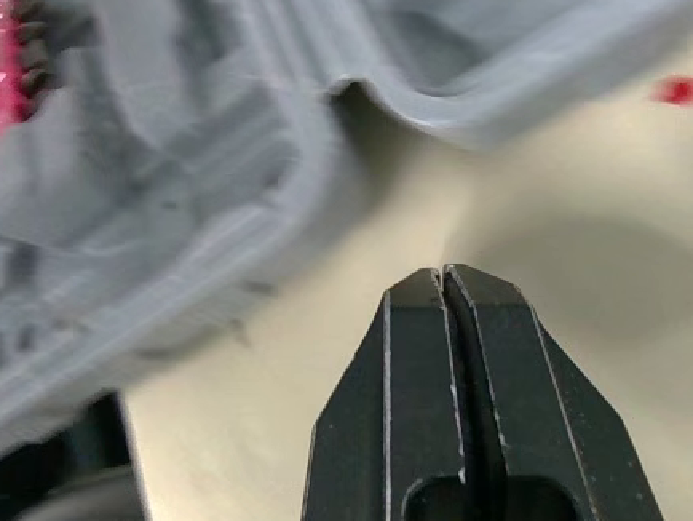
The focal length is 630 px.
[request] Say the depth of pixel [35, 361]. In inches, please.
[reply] roughly 4.5 inches
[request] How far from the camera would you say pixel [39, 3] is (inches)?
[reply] roughly 6.0 inches
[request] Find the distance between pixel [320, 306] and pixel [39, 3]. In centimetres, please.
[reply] roughly 10.5 centimetres
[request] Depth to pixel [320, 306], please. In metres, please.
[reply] roughly 0.115 metres
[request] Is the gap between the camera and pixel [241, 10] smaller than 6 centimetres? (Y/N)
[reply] N
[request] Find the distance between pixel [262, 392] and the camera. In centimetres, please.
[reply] roughly 11.9 centimetres
